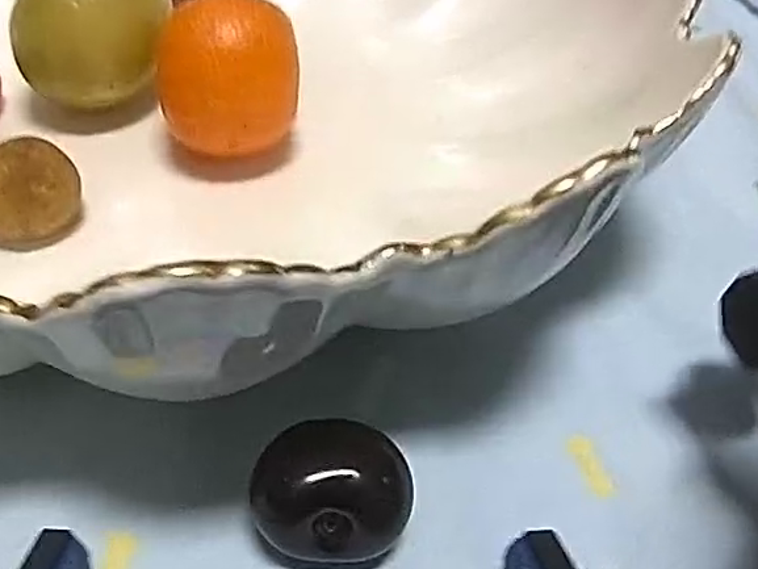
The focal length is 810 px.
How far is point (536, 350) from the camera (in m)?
0.17
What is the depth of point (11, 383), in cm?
16.6
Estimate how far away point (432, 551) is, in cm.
14.1
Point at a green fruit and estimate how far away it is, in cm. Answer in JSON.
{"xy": [89, 15], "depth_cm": 19.6}
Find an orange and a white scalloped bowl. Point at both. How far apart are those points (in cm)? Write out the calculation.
Orange: at (227, 50), depth ≈ 18.2 cm
White scalloped bowl: at (498, 62), depth ≈ 22.9 cm
Offset in the image plane ≈ 7.9 cm
Depth offset = 22.9 − 18.2 = 4.7 cm
Total distance = √(offset in the image plane² + depth offset²) = √(7.9² + 4.7²) = 9.2 cm
